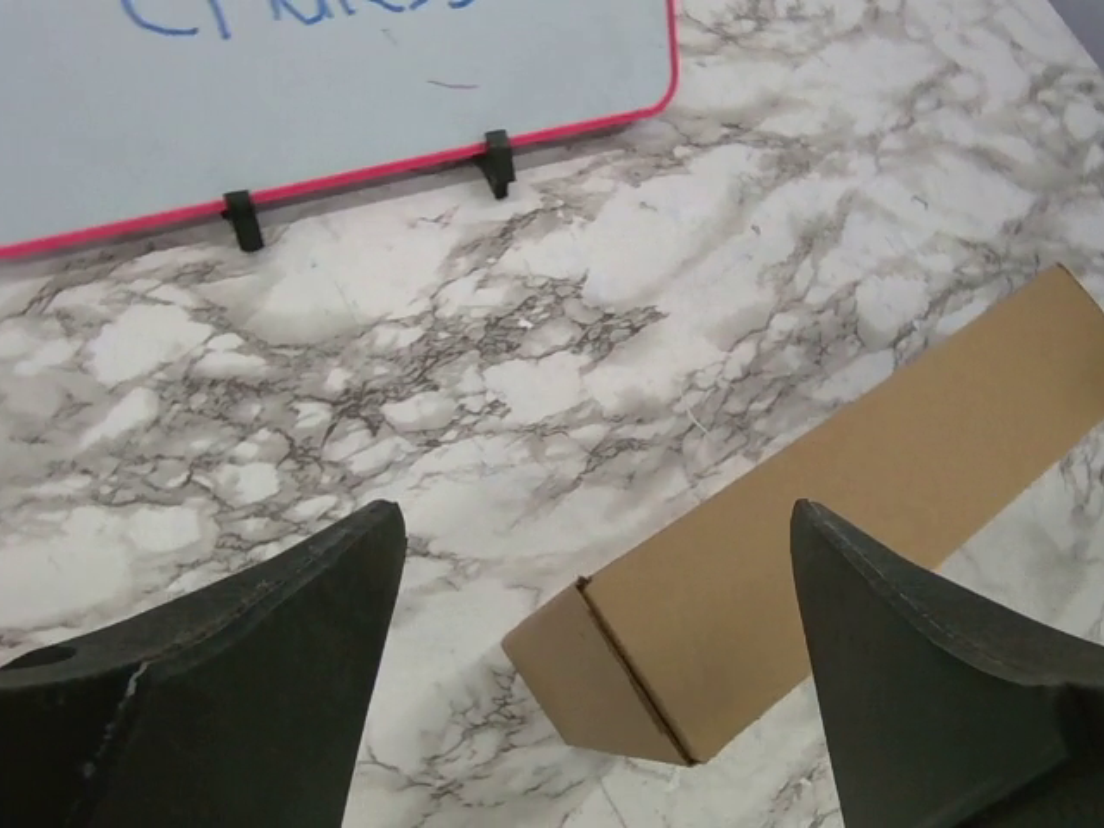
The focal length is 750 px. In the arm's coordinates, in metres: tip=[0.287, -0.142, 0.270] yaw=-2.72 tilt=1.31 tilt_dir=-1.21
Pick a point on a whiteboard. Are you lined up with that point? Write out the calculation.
Whiteboard: at (94, 112)
Where the gripper would land if it went straight down: (489, 669)
Offset right in the picture ≈ -0.214 m
Offset up in the picture ≈ 0.243 m
Picture right, in the arm's axes = (cos(yaw), sin(yaw)) = (cos(-2.72), sin(-2.72)) = (-0.912, -0.409)
Picture up, in the arm's axes = (-sin(yaw), cos(yaw)) = (0.409, -0.912)
Move = offset right × picture right + offset up × picture up = -0.214 × (-0.912, -0.409) + 0.243 × (0.409, -0.912) = (0.295, -0.134) m
New position = tip + move = (0.287, -0.142) + (0.295, -0.134) = (0.582, -0.276) m
Length of the move = √(0.295² + (-0.134)²) = 0.324 m
Lined up (within 0.02 m)? 0.324 ≥ 0.02, so no
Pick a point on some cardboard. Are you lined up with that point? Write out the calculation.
Cardboard: at (658, 656)
Where the gripper would land if it went straight down: (489, 669)
Offset right in the picture ≈ 0.034 m
Offset up in the picture ≈ -0.016 m
Picture right, in the arm's axes = (cos(yaw), sin(yaw)) = (cos(-2.72), sin(-2.72)) = (-0.912, -0.409)
Picture up, in the arm's axes = (-sin(yaw), cos(yaw)) = (0.409, -0.912)
Move = offset right × picture right + offset up × picture up = 0.034 × (-0.912, -0.409) + (-0.016) × (0.409, -0.912) = (-0.038, 0.001) m
New position = tip + move = (0.287, -0.142) + (-0.038, 0.001) = (0.249, -0.141) m
Length of the move = √((-0.038)² + 0.001²) = 0.038 m
Lined up (within 0.02 m)? 0.038 ≥ 0.02, so no
